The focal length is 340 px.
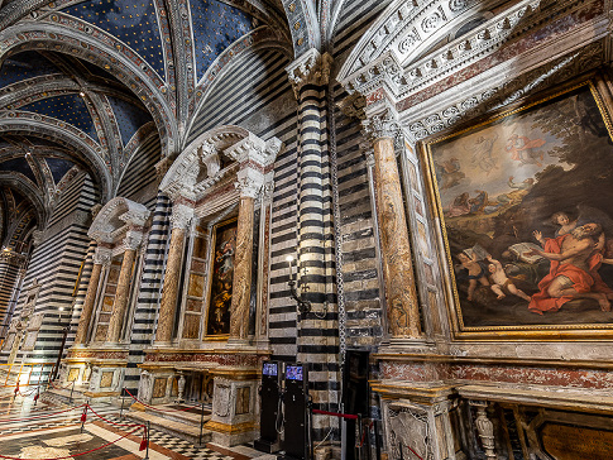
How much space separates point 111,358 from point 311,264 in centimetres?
736

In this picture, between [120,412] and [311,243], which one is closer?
[311,243]

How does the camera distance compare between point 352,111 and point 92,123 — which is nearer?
point 352,111

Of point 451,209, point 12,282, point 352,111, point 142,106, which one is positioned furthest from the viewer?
point 12,282

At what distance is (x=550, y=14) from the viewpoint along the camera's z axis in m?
4.18

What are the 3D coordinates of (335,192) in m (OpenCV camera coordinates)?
(0.50, -0.68, 5.89)

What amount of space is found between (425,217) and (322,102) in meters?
3.04

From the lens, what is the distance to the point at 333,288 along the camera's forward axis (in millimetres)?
5438

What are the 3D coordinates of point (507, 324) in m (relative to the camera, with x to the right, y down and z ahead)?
(2.32, 1.07, 4.12)

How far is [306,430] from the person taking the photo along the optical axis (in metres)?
4.43

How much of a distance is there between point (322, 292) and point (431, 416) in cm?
220

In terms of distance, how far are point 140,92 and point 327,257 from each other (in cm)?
914

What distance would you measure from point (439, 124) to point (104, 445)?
6.88 meters

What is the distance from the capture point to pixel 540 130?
4.35m

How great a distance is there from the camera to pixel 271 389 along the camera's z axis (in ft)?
16.3

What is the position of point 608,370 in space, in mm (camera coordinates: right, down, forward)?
(2812, 1293, 3389)

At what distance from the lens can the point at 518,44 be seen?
438 cm

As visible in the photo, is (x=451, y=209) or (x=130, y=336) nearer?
(x=451, y=209)

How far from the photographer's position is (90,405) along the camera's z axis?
8419 mm

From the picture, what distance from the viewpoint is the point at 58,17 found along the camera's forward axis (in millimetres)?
8918

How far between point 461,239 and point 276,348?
358cm

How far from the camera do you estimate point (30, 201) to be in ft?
61.7

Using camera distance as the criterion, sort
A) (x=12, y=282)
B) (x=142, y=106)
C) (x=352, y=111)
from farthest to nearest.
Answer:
(x=12, y=282) → (x=142, y=106) → (x=352, y=111)
